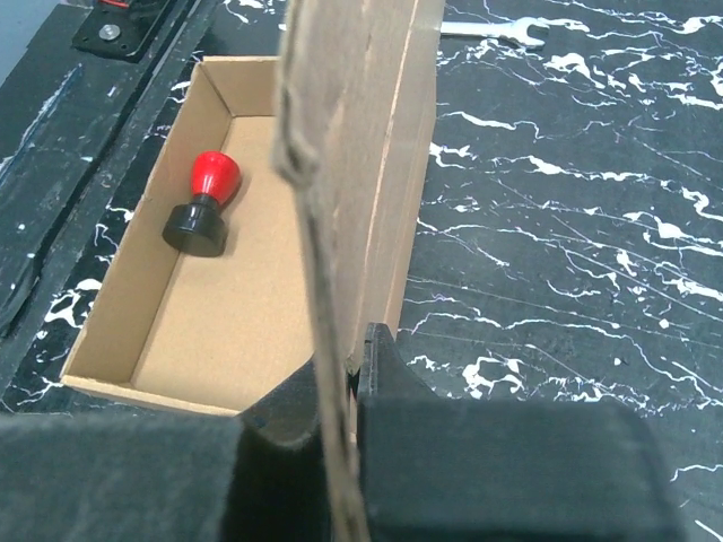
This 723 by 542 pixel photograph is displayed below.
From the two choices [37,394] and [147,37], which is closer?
[37,394]

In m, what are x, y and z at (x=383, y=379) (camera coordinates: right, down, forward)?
(0.004, 0.021, 0.096)

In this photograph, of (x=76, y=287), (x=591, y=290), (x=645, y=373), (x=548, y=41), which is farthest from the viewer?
(x=548, y=41)

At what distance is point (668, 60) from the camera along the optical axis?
450 mm

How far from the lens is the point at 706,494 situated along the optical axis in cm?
29.8

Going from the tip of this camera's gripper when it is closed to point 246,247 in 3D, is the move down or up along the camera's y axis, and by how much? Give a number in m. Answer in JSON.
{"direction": "up", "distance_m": 0.037}

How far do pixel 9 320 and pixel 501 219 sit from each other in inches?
15.11

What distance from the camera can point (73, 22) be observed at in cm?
50.5

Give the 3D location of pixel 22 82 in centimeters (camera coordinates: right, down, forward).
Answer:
(-31.7, -17.6, 47.2)

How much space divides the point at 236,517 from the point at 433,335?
0.319 metres

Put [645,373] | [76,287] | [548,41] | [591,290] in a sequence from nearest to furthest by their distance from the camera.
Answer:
[645,373], [591,290], [76,287], [548,41]

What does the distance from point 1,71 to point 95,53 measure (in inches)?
3.41

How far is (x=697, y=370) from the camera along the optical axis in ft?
1.081

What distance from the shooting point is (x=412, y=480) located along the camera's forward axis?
1.20 inches

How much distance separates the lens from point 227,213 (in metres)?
0.390

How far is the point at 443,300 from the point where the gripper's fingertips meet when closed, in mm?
221

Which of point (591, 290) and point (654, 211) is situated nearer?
point (591, 290)

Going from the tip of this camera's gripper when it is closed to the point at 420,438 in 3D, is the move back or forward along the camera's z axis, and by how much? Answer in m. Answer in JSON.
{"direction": "back", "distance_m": 0.117}

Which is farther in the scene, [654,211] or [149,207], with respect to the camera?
[654,211]

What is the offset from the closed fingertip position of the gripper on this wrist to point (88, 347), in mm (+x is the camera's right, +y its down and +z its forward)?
(-168, 28, 160)

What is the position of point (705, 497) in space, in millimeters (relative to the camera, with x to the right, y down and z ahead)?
(219, 145, 297)

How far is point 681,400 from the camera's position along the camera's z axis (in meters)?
0.322

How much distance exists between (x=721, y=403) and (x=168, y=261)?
0.403 m

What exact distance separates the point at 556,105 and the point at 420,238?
18.5 centimetres

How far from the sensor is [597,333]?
34.5cm

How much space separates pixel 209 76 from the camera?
0.393 m
